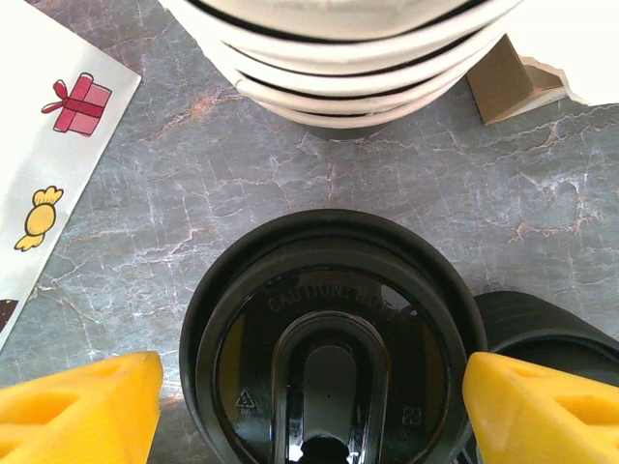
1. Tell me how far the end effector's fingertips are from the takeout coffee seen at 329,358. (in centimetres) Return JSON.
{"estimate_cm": 0.5}
